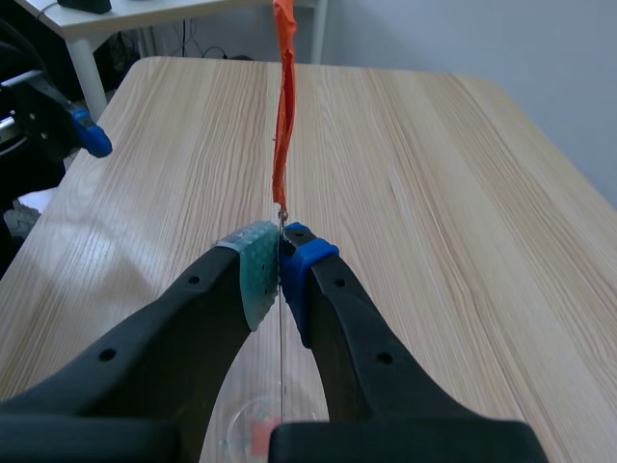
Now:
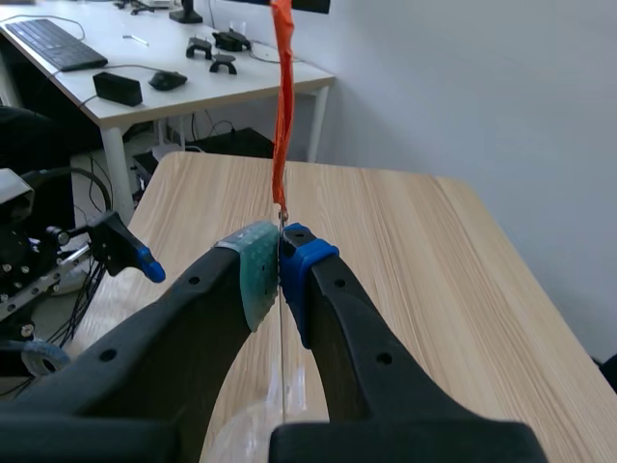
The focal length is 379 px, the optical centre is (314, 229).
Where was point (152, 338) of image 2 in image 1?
on the gripper
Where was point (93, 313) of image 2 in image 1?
[47, 221]
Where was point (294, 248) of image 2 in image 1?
on the gripper
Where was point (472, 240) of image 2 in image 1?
[504, 137]
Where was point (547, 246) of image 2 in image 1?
[581, 158]
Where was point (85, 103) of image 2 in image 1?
[44, 12]
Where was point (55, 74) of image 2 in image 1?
out of view
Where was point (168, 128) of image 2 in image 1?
hidden
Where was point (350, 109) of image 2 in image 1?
[353, 21]
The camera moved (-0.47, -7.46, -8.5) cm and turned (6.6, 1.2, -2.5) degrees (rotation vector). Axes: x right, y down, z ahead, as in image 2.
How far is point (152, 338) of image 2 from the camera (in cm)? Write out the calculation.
Match in image 1: it moves with the camera, so can't triangulate
Depth ~ 6.8 cm
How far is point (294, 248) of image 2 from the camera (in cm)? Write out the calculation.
Match in image 1: it moves with the camera, so can't triangulate
Depth ~ 10.6 cm
